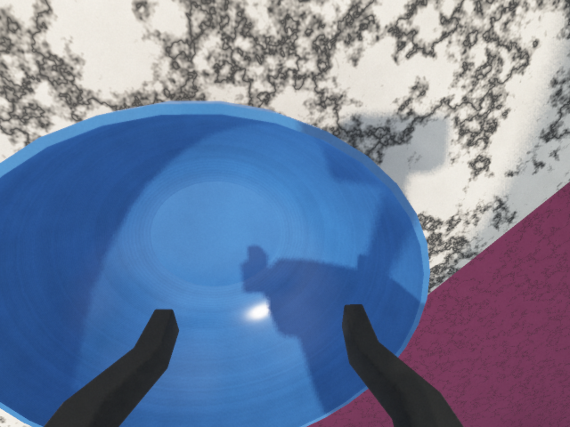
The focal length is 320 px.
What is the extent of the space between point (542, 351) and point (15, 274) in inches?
98.42

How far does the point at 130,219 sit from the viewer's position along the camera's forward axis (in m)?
0.186

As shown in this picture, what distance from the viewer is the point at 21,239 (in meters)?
0.140

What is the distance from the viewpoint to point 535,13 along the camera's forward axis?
0.176 meters

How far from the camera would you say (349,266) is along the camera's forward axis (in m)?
0.199

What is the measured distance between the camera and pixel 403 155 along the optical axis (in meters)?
0.205

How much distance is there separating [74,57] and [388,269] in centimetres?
18.6

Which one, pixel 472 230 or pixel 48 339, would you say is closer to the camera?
pixel 48 339

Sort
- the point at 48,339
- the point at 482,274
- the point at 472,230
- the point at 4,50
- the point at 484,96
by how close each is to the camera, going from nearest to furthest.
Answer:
1. the point at 4,50
2. the point at 48,339
3. the point at 484,96
4. the point at 472,230
5. the point at 482,274

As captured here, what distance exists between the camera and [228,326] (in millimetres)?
229

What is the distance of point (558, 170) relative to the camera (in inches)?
9.17

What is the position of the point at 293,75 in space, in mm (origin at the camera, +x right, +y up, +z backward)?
(4, 73, -170)

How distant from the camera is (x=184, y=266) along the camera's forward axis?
21.4 cm

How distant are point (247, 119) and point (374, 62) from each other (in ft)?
0.291

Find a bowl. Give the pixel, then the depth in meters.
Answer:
(206, 253), 0.212 meters

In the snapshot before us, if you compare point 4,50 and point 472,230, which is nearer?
point 4,50

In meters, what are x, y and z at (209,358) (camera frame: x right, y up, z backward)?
(-0.051, -0.099, -0.220)

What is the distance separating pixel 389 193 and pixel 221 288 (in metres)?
0.147
